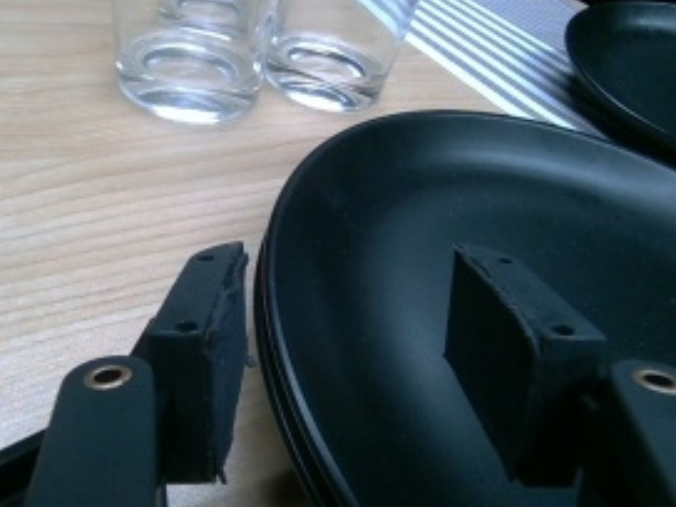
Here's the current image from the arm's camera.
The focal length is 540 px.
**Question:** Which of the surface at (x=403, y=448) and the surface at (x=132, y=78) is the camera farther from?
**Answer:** The surface at (x=132, y=78)

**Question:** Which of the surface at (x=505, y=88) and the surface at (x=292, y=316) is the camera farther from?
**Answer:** The surface at (x=505, y=88)

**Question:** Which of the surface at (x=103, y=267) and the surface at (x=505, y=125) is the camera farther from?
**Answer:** The surface at (x=505, y=125)

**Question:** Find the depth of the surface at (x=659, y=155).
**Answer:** Approx. 323mm

